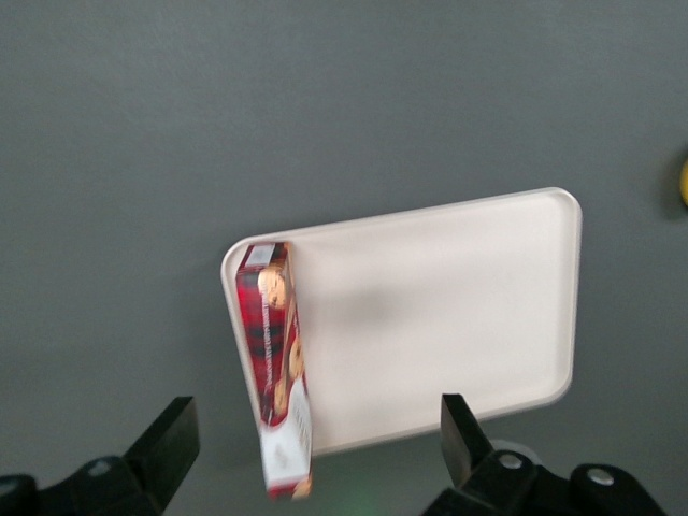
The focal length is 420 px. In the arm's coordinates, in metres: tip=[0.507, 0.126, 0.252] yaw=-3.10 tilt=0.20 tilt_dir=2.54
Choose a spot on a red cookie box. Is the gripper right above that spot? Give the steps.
Red cookie box: pixel (266, 289)
Going straight down, the gripper lands at: (292, 251)
Offset right in the image ≈ -0.021 m
Offset up in the image ≈ 0.002 m
Image right, in the arm's axes = (cos(yaw), sin(yaw)) = (cos(-3.10), sin(-3.10)) = (-0.999, -0.042)
Image up, in the arm's axes = (-sin(yaw), cos(yaw)) = (0.042, -0.999)
Move = offset right × image right + offset up × image up = -0.021 × (-0.999, -0.042) + 0.002 × (0.042, -0.999) = (0.021, -0.001) m
New position = tip + move = (0.507, 0.126) + (0.021, -0.001) = (0.528, 0.125) m
Distance to move = √(0.021² + (-0.001)²) = 0.021 m
Lined up (within 0.02 m)? 0.021 ≥ 0.02, so no
